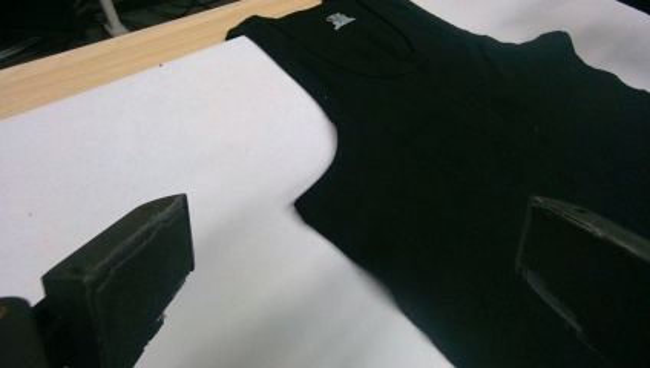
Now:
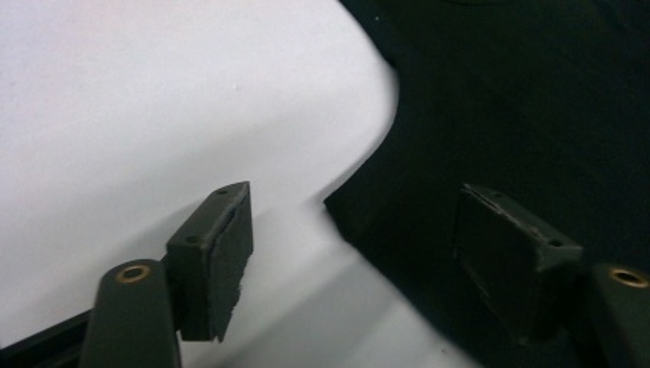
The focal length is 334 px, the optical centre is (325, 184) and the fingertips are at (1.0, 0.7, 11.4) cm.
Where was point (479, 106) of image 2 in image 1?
[388, 143]
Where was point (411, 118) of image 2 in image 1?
[344, 155]
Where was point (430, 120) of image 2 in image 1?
[355, 155]
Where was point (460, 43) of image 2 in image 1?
[380, 105]
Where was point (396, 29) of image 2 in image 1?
[338, 102]
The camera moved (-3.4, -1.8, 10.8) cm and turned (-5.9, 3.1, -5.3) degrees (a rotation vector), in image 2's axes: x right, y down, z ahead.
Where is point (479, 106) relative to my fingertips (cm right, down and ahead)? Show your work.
Same point in image 1: (388, 143)
Lens distortion: small
Without the rotation = (388, 143) rotated by (5.9, -3.1, 5.3) degrees = (376, 113)
Parallax in x = 376 - 479 = -103 px
Pixels from centre = 376 - 325 = 51 px
Depth = (focal length * move right - pixels from centre * move ahead) / parallax = (334 * (-3.4) - 51 * 10.8) / (-103) = (-1135.6 - 550.8) / (-103) = -1686.4 / (-103) = 16.4 cm
Right of the camera = (x - centre x) * depth / focal length = (479 - 325) * 16.4 / 334 = 7.6 cm
Down from the camera = (y - centre y) * depth / focal length = (106 - 184) * 16.4 / 334 = -3.8 cm
From the fingertips = (right, down, depth) - fingertips = (7.6, -3.8, 16.4) - (1.0, 0.7, 11.4) = (6.6, -4.5, 5.0) cm
Between the fingers? no
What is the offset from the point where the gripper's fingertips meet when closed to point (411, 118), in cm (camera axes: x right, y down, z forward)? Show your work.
Same point in image 1: (344, 155)
Lens distortion: small
Without the rotation = (344, 155) rotated by (5.9, -3.1, 5.3) degrees = (330, 121)
Parallax in x = 330 - 411 = -81 px
Pixels from centre = 330 - 325 = 5 px
Depth = (focal length * move right - pixels from centre * move ahead) / parallax = (334 * (-3.4) - 5 * 10.8) / (-81) = (-1135.6 - 54) / (-81) = -1189.6 / (-81) = 14.7 cm
Right of the camera = (x - centre x) * depth / focal length = (411 - 325) * 14.7 / 334 = 3.8 cm
Down from the camera = (y - centre y) * depth / focal length = (118 - 184) * 14.7 / 334 = -2.9 cm
From the fingertips = (right, down, depth) - fingertips = (3.8, -2.9, 14.7) - (1.0, 0.7, 11.4) = (2.8, -3.6, 3.3) cm
Between the fingers? no
